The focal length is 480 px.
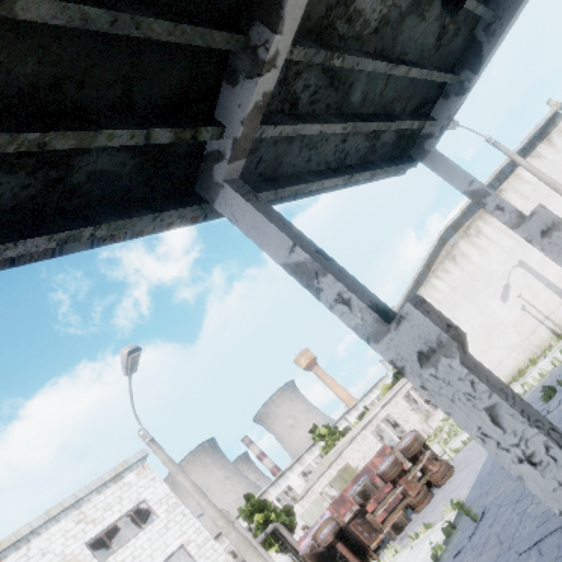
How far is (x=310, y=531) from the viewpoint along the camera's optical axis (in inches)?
986

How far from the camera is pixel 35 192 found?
4852 mm

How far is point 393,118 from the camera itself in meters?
9.51

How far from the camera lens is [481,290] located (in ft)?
91.7

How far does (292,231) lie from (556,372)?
64.9 feet

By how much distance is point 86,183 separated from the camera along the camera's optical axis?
5236 millimetres

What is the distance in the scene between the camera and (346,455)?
130 ft

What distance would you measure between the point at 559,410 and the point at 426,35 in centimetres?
1347

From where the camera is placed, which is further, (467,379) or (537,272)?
(537,272)

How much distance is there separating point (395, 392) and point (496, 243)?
21243 mm

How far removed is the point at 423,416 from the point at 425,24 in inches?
1612

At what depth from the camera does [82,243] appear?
225 inches

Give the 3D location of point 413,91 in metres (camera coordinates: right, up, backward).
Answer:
(2.71, 3.79, -9.89)

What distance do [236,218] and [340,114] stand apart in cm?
326

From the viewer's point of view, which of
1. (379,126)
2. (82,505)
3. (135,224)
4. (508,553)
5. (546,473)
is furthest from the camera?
(82,505)

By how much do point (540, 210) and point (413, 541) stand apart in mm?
14860

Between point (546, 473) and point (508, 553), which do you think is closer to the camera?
point (546, 473)

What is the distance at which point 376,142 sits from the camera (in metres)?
10.1

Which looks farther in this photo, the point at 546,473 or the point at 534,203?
the point at 534,203

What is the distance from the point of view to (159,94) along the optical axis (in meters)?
5.26

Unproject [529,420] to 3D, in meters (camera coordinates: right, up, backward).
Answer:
(2.48, -1.40, -4.54)

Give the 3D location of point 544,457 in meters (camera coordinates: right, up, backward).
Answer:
(2.62, -1.75, -4.50)

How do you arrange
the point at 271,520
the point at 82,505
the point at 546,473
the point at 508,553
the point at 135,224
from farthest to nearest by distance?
1. the point at 271,520
2. the point at 82,505
3. the point at 508,553
4. the point at 135,224
5. the point at 546,473
